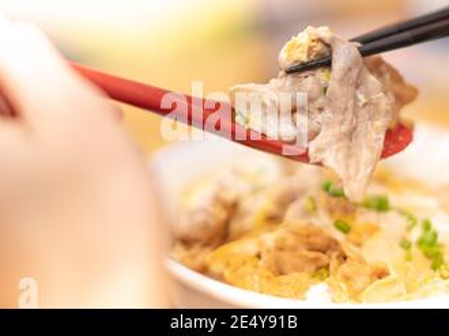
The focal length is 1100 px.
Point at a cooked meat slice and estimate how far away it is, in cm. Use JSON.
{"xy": [328, 105], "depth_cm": 40.7}
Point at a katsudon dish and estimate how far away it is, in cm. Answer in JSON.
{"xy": [336, 196], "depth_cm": 47.2}
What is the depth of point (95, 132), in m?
0.344
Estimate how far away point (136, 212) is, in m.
0.347
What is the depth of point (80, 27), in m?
0.489
